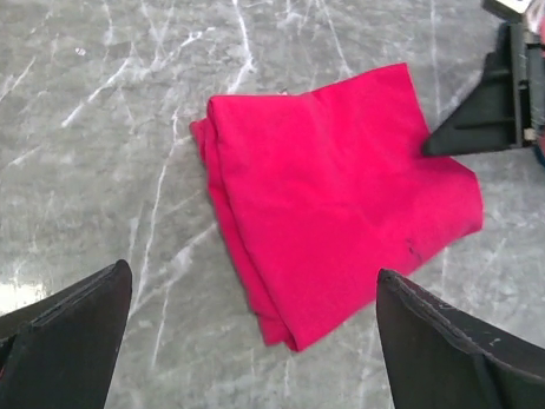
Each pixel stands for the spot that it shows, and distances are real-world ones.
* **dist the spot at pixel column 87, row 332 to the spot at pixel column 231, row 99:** 27 cm
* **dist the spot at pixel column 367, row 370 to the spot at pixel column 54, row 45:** 36 cm
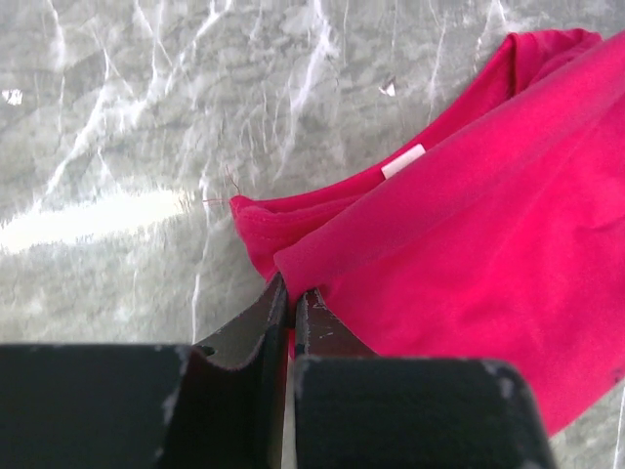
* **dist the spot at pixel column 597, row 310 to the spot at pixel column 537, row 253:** 5 cm
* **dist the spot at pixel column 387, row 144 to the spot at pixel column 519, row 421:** 19 cm
